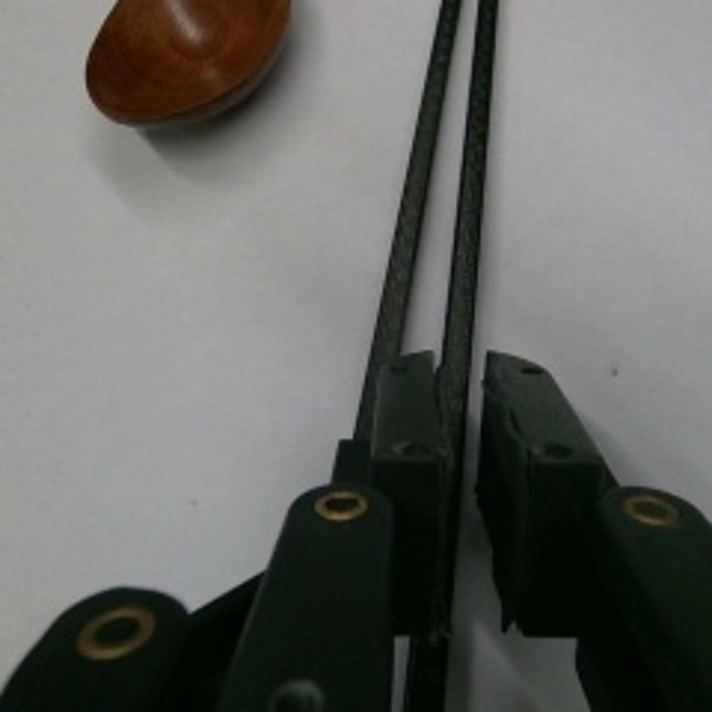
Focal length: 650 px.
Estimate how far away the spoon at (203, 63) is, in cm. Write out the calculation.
Actual size ≈ 4.0 cm
Edges: (87, 63), (271, 63)
Size in pixels = 271 - 87 = 184 px
Distance = focal length * actual size / size in pixels = 650 * 4.0 / 184 = 14.1 cm
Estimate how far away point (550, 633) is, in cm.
7.1
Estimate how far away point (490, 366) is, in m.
0.10
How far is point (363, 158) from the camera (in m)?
0.14
